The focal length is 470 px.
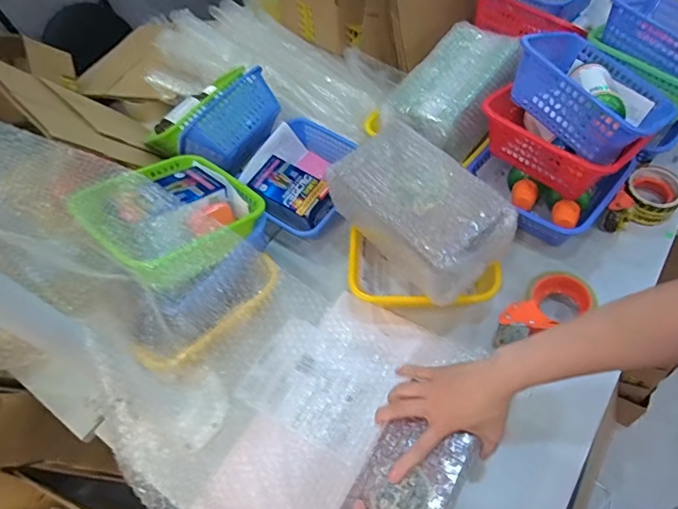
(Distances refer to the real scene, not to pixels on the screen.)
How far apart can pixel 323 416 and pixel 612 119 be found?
1.787 feet

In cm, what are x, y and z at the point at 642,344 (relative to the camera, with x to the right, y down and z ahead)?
(26.4, 7.9, 37.9)

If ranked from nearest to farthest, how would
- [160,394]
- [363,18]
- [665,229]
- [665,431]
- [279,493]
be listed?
[160,394] < [279,493] < [665,229] < [363,18] < [665,431]

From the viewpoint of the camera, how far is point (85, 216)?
2.053 feet

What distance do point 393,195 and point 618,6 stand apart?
0.492 metres

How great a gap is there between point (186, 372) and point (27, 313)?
17.7cm

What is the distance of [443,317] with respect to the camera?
28.51 inches

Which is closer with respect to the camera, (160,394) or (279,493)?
(160,394)

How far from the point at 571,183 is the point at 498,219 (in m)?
0.165

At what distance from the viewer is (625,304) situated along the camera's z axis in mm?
398

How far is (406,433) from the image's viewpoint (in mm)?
509

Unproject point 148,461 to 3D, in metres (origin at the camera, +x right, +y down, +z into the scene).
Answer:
(-0.191, 0.209, 0.504)

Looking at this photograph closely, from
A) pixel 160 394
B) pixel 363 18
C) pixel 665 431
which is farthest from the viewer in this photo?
pixel 665 431

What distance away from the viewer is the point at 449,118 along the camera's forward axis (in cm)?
72.5

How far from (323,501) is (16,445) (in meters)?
0.476

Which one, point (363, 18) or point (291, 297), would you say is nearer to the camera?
point (291, 297)

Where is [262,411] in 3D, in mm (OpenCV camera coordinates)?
(-95, 199, 612)

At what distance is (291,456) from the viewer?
611 mm

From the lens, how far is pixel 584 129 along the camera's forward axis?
2.002 feet

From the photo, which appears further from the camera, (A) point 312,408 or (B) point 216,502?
(A) point 312,408

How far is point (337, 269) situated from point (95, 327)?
384mm

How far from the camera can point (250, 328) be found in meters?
0.618

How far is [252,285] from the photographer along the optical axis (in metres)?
0.630
